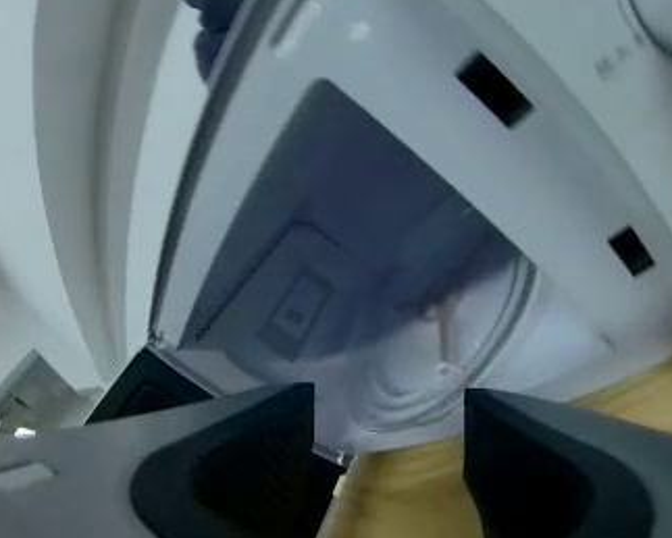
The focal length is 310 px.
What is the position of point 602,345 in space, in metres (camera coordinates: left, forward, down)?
(-0.127, 0.119, 0.041)

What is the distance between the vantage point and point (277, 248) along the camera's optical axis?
0.43m

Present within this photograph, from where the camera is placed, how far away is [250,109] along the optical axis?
10.4 cm

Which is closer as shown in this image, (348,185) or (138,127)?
(348,185)

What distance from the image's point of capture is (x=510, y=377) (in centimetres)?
16.8

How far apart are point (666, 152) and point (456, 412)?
0.20 metres

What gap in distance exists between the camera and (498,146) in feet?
0.27

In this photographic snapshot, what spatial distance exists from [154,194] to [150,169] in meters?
0.07

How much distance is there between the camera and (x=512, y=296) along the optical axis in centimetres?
21.8

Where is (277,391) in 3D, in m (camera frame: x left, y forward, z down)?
(0.017, 0.088, 0.035)

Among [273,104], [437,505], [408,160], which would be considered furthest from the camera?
[408,160]

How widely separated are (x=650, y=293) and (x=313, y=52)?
154 mm

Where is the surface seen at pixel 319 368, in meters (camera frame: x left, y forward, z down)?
(0.021, 0.374, 0.119)

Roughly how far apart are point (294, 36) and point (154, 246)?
2.914ft

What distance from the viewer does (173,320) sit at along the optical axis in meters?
0.24

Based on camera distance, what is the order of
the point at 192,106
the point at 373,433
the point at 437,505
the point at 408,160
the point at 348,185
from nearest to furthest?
1. the point at 437,505
2. the point at 373,433
3. the point at 408,160
4. the point at 348,185
5. the point at 192,106

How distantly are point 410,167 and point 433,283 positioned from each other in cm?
14.8

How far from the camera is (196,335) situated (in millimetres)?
301

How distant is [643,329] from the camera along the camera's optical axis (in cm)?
10.0

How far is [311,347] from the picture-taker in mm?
395

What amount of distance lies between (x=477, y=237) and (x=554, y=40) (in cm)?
29.5

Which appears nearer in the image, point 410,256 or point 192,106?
point 410,256

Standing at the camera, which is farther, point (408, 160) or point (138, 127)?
point (138, 127)
